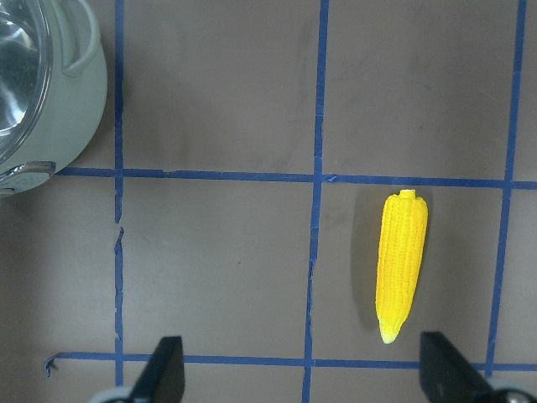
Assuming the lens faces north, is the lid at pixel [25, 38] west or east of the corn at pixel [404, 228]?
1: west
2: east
1
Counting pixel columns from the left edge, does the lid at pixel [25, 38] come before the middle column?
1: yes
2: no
1
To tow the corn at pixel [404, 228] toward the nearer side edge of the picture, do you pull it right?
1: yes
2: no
1
